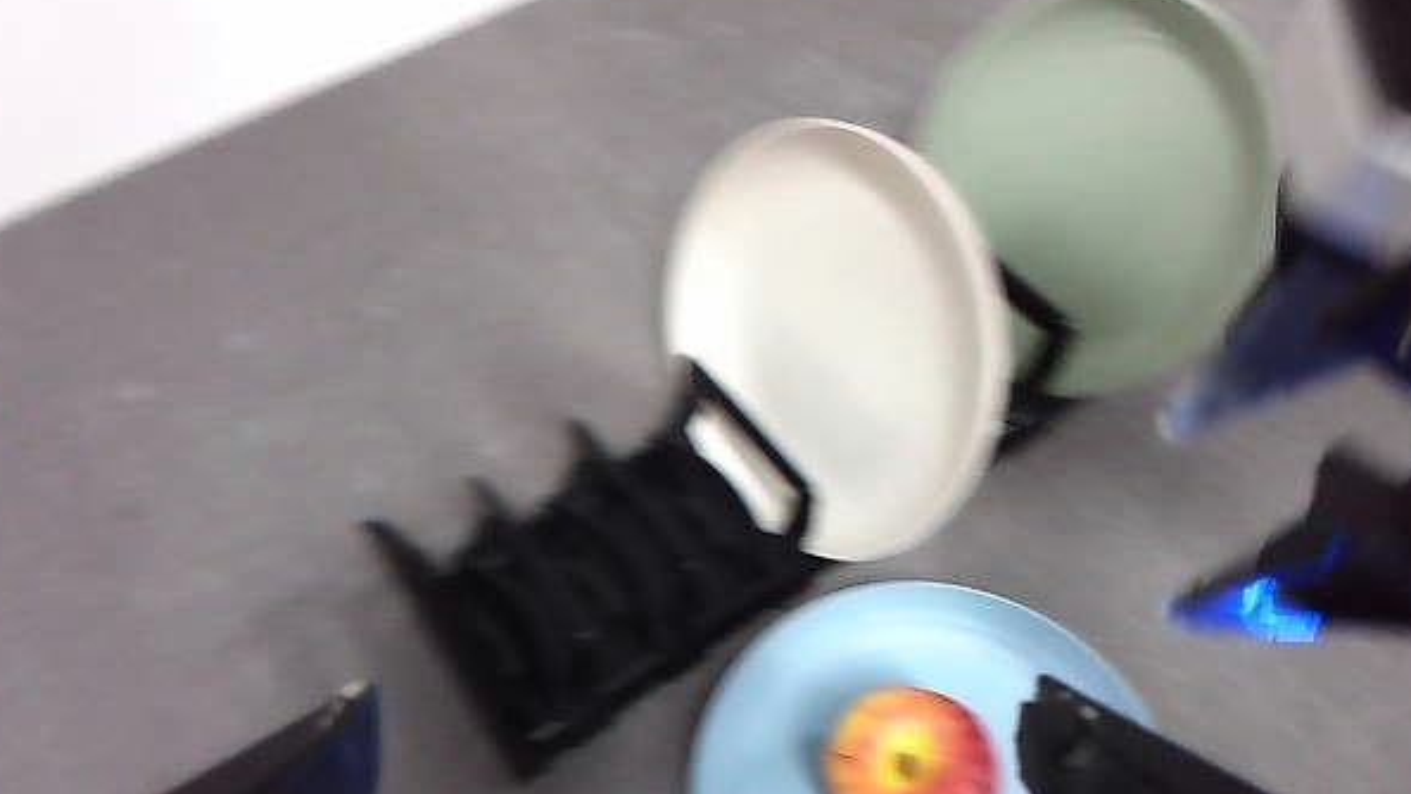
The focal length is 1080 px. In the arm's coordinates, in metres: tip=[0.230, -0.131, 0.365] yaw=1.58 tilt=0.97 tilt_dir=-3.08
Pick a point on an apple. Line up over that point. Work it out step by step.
Apple: at (910, 771)
Going straight down, the gripper lands: below the image
Error right in the image ≈ 0.060 m
Error up in the image ≈ 0.105 m
Image right, in the arm's axes = (cos(yaw), sin(yaw)) = (cos(1.58), sin(1.58)) = (-0.009, 1.000)
Image up, in the arm's axes = (-sin(yaw), cos(yaw)) = (-1.000, -0.009)
Move = error right × image right + error up × image up = 0.060 × (-0.009, 1.000) + 0.105 × (-1.000, -0.009) = (-0.106, 0.059) m
New position = tip + move = (0.230, -0.131) + (-0.106, 0.059) = (0.124, -0.072) m
Distance to move = √((-0.106)² + 0.059²) = 0.121 m
Already lined up (within 0.02 m)? 0.121 ≥ 0.02, so no
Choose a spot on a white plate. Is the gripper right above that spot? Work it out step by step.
White plate: at (832, 284)
Going straight down, the gripper lands: below the image
Error right in the image ≈ 0.042 m
Error up in the image ≈ 0.316 m
Image right, in the arm's axes = (cos(yaw), sin(yaw)) = (cos(1.58), sin(1.58)) = (-0.009, 1.000)
Image up, in the arm's axes = (-sin(yaw), cos(yaw)) = (-1.000, -0.009)
Move = error right × image right + error up × image up = 0.042 × (-0.009, 1.000) + 0.316 × (-1.000, -0.009) = (-0.316, 0.039) m
New position = tip + move = (0.230, -0.131) + (-0.316, 0.039) = (-0.086, -0.092) m
Distance to move = √((-0.316)² + 0.039²) = 0.318 m
Lined up (within 0.02 m)? 0.318 ≥ 0.02, so no
